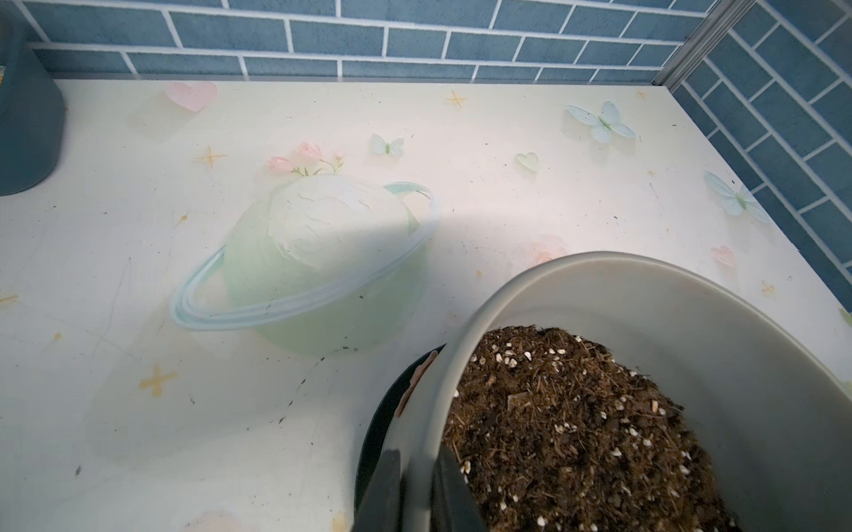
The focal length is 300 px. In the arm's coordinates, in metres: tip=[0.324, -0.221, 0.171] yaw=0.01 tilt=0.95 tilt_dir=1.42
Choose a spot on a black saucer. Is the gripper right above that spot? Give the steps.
Black saucer: pixel (374, 440)
Where the gripper would land: (372, 448)
Offset right in the image ≈ 0.001 m
Offset up in the image ≈ 0.005 m
Image right, in the arm's axes = (cos(yaw), sin(yaw)) = (cos(0.01), sin(0.01)) = (1.000, 0.010)
Image up, in the arm's axes = (-sin(yaw), cos(yaw)) = (-0.010, 1.000)
Move = offset right × image right + offset up × image up = 0.001 × (1.000, 0.010) + 0.005 × (-0.010, 1.000) = (0.001, 0.005) m
Target = tip + move = (0.324, -0.221) + (0.001, 0.005) = (0.325, -0.216) m
Distance to move = √(0.001² + 0.005²) = 0.005 m
Lined up (within 0.02 m)? 0.005 < 0.02, so yes
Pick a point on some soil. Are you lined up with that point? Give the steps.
Soil: pixel (578, 451)
Where the gripper would land: (372, 448)
Offset right in the image ≈ 0.097 m
Offset up in the image ≈ -0.001 m
Image right, in the arm's axes = (cos(yaw), sin(yaw)) = (cos(0.01), sin(0.01)) = (1.000, 0.010)
Image up, in the arm's axes = (-sin(yaw), cos(yaw)) = (-0.010, 1.000)
Move = offset right × image right + offset up × image up = 0.097 × (1.000, 0.010) + (-0.001) × (-0.010, 1.000) = (0.097, 0.000) m
Target = tip + move = (0.324, -0.221) + (0.097, 0.000) = (0.421, -0.221) m
Distance to move = √(0.097² + 0.000²) = 0.097 m
Lined up (within 0.02 m)? 0.097 ≥ 0.02, so no
